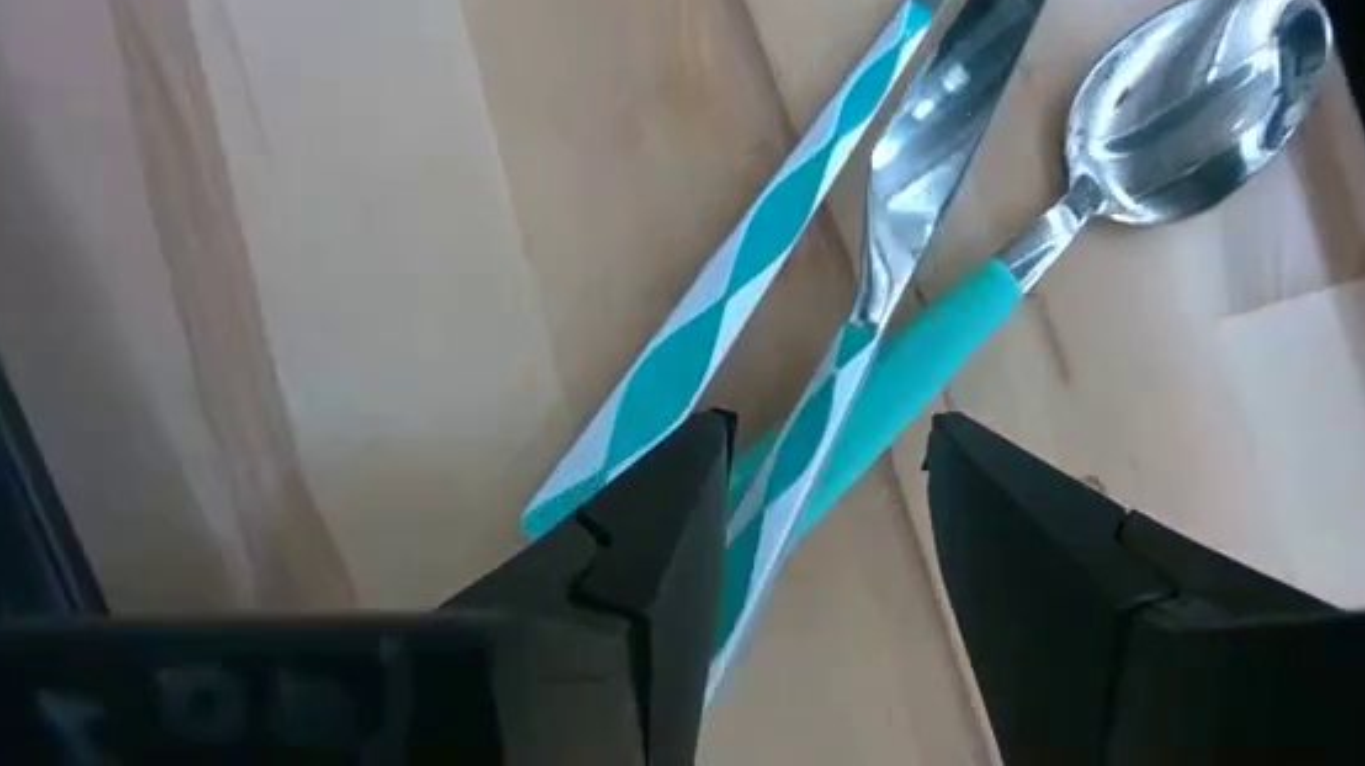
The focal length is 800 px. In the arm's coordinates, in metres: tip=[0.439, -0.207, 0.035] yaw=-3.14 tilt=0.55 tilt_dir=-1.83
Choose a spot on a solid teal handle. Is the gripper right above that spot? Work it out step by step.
Solid teal handle: at (910, 375)
Going straight down, the gripper lands at: (814, 457)
Error right in the image ≈ 0.019 m
Error up in the image ≈ 0.015 m
Image right, in the arm's axes = (cos(yaw), sin(yaw)) = (cos(-3.14), sin(-3.14)) = (-1.000, -0.002)
Image up, in the arm's axes = (-sin(yaw), cos(yaw)) = (0.002, -1.000)
Move = error right · image right + error up · image up = 0.019 · (-1.000, -0.002) + 0.015 · (0.002, -1.000) = (-0.019, -0.015) m
Goal = tip + move = (0.439, -0.207) + (-0.019, -0.015) = (0.420, -0.222) m
Length of the move = √((-0.019)² + (-0.015)²) = 0.024 m
Lined up (within 0.02 m)? 0.024 ≥ 0.02, so no
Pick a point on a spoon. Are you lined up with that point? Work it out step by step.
Spoon: at (1193, 82)
Going straight down, the gripper lands at: (814, 457)
Error right in the image ≈ 0.075 m
Error up in the image ≈ 0.071 m
Image right, in the arm's axes = (cos(yaw), sin(yaw)) = (cos(-3.14), sin(-3.14)) = (-1.000, -0.002)
Image up, in the arm's axes = (-sin(yaw), cos(yaw)) = (0.002, -1.000)
Move = error right · image right + error up · image up = 0.075 · (-1.000, -0.002) + 0.071 · (0.002, -1.000) = (-0.075, -0.071) m
Goal = tip + move = (0.439, -0.207) + (-0.075, -0.071) = (0.364, -0.278) m
Length of the move = √((-0.075)² + (-0.071)²) = 0.103 m
Lined up (within 0.02 m)? 0.103 ≥ 0.02, so no
